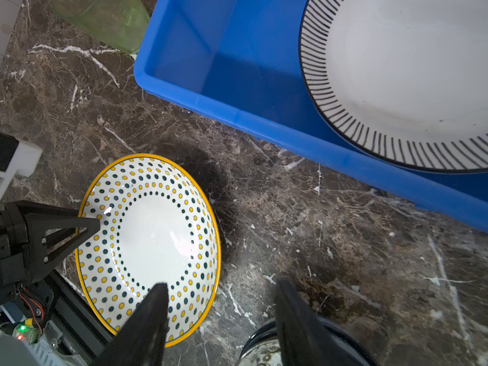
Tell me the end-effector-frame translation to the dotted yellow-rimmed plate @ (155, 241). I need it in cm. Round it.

8 left, 11 down and 15 forward

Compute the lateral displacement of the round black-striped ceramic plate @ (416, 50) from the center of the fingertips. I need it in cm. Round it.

16 right

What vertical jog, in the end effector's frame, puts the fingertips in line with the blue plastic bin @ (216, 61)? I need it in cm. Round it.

8 up

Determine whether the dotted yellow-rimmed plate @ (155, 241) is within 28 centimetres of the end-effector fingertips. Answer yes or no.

Yes.

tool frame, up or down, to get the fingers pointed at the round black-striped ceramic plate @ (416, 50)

up

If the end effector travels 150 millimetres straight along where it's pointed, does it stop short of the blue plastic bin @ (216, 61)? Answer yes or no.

Yes.

